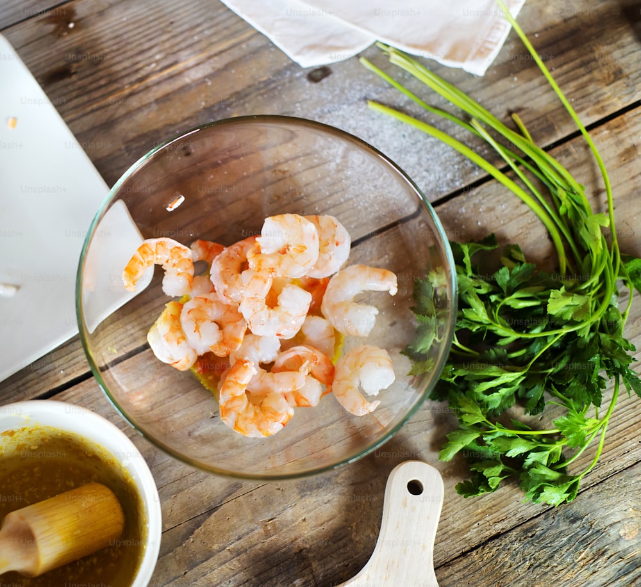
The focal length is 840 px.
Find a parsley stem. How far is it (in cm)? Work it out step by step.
Pixel: (487, 168)
Endpoints: (370, 101), (564, 251)
Size in the image = sqrt((564 - 370)^2 + (251 - 101)^2) = 245 px
Actual size: about 16.1 cm
Depth = focal length * actual size / size in the image = 840 * 16.1 / 245 = 55.2 cm
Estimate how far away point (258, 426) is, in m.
0.47
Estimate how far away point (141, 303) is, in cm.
52.6
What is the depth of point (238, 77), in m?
0.56
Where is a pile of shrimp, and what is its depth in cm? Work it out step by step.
Pixel: (270, 319)
Endpoints: (124, 273), (390, 358)
Size in the image = sqrt((390 - 124)^2 + (358 - 273)^2) = 279 px
Actual size: about 16.1 cm
Depth = focal length * actual size / size in the image = 840 * 16.1 / 279 = 48.5 cm
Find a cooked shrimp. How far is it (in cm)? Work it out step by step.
Pixel: (253, 409)
Endpoints: (222, 375), (277, 431)
Size in the image = sqrt((277 - 222)^2 + (431 - 375)^2) = 78 px
Actual size: about 4.4 cm
Depth = focal length * actual size / size in the image = 840 * 4.4 / 78 = 47.4 cm
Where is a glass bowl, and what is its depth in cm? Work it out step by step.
Pixel: (230, 213)
Endpoints: (120, 413), (391, 162)
Size in the image = sqrt((391 - 120)^2 + (413 - 162)^2) = 369 px
Actual size: about 22.8 cm
Depth = focal length * actual size / size in the image = 840 * 22.8 / 369 = 51.9 cm
